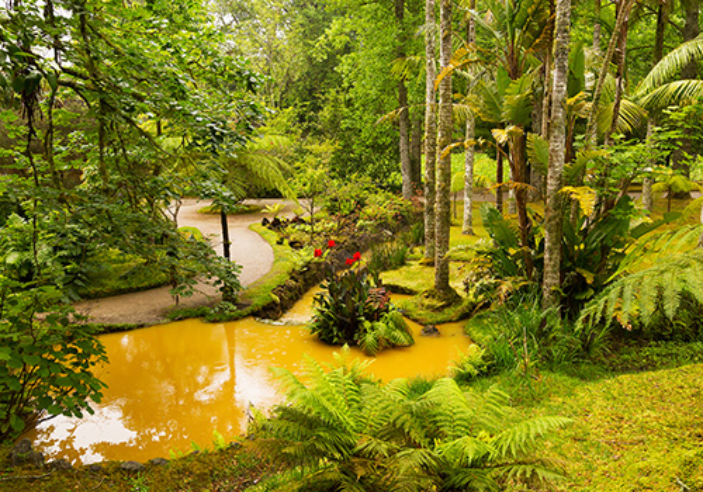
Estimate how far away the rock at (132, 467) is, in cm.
340.6
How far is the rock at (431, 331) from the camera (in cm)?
648.0
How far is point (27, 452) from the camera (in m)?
3.42
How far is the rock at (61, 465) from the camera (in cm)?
329.1
